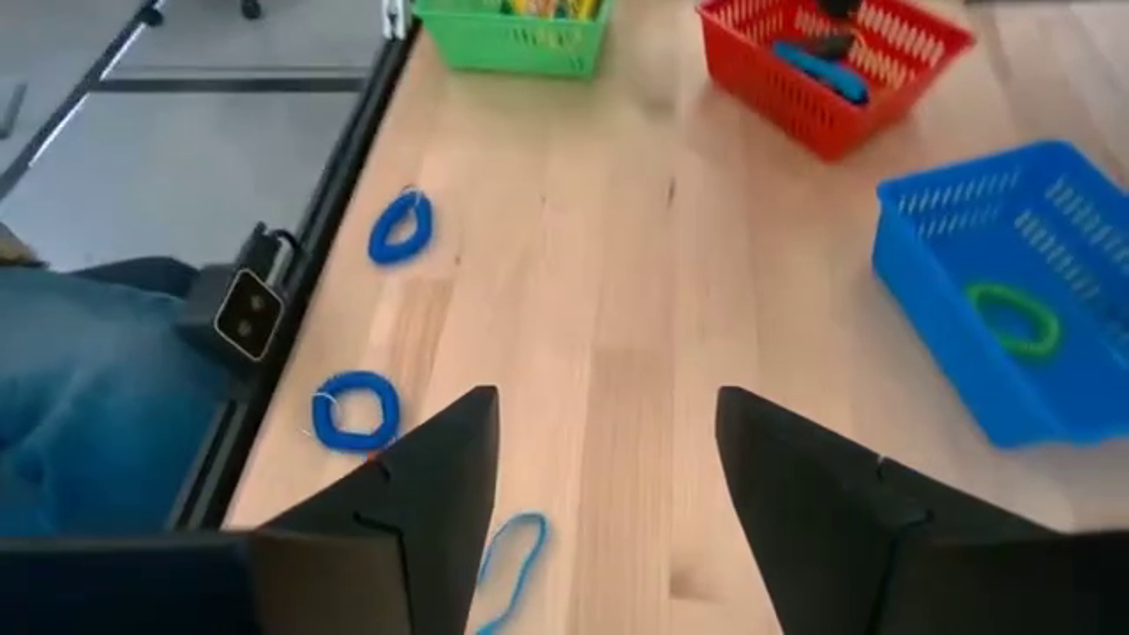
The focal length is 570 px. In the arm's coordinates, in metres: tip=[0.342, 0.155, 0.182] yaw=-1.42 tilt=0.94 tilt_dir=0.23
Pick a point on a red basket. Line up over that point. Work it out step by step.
Red basket: pixel (911, 43)
Where the gripper would land: (629, 572)
Error right in the image ≈ 0.219 m
Error up in the image ≈ 0.334 m
Image right, in the arm's axes = (cos(yaw), sin(yaw)) = (cos(-1.42), sin(-1.42)) = (0.150, -0.989)
Image up, in the arm's axes = (-sin(yaw), cos(yaw)) = (0.989, 0.150)
Move = error right * image right + error up * image up = 0.219 * (0.150, -0.989) + 0.334 * (0.989, 0.150) = (0.363, -0.166) m
Goal = tip + move = (0.342, 0.155) + (0.363, -0.166) = (0.705, -0.011) m
Distance to move = sqrt(0.363^2 + (-0.166)^2) = 0.399 m
Already lined up (within 0.02 m)? 0.399 >= 0.02, so no
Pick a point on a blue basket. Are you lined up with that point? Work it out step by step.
Blue basket: pixel (1009, 219)
Where the gripper would land: (629, 572)
Error right in the image ≈ 0.243 m
Error up in the image ≈ 0.192 m
Image right, in the arm's axes = (cos(yaw), sin(yaw)) = (cos(-1.42), sin(-1.42)) = (0.150, -0.989)
Image up, in the arm's axes = (-sin(yaw), cos(yaw)) = (0.989, 0.150)
Move = error right * image right + error up * image up = 0.243 * (0.150, -0.989) + 0.192 * (0.989, 0.150) = (0.226, -0.212) m
Goal = tip + move = (0.342, 0.155) + (0.226, -0.212) = (0.568, -0.057) m
Distance to move = sqrt(0.226^2 + (-0.212)^2) = 0.310 m
Lined up (within 0.02 m)? 0.310 >= 0.02, so no
